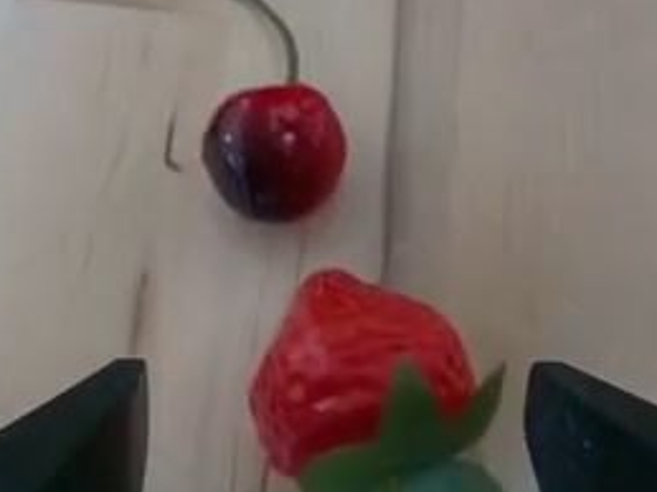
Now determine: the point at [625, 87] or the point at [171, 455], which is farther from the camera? The point at [625, 87].
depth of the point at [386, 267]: Roughly 5.5 inches.
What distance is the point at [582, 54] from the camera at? Roughly 6.1 inches.
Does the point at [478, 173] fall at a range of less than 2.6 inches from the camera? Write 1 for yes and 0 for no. 0
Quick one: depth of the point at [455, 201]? Roughly 5.7 inches.
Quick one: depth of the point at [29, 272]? Roughly 5.4 inches.
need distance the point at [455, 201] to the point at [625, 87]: Roughly 1.6 inches.
